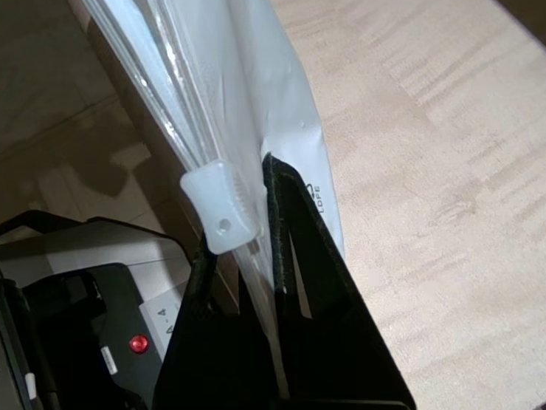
| depth reading for point 490,104 | 10 inches. |
| viewer distance to point 65,73 | 46 inches. |
| measured depth of point 495,158 | 10 inches. |
| Euclidean point 432,216–point 65,73 | 46 inches. |
| point 432,216 observed depth | 10 inches. |
| point 429,368 distance from viewpoint | 9 inches. |
| point 33,261 ↔ point 501,128 distance | 28 inches. |
| point-to-point distance point 429,368–point 490,104 | 6 inches. |
